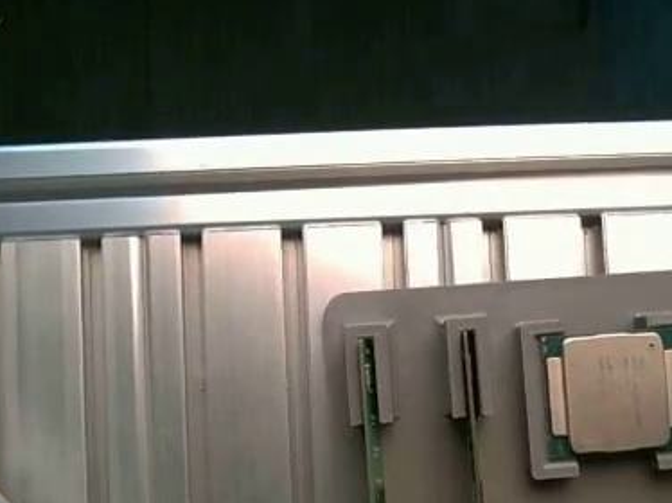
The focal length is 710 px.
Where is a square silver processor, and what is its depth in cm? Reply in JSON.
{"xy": [613, 370], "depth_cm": 26.0}
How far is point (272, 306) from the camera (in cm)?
28.1
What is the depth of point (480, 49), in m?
1.153
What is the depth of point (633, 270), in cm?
28.4
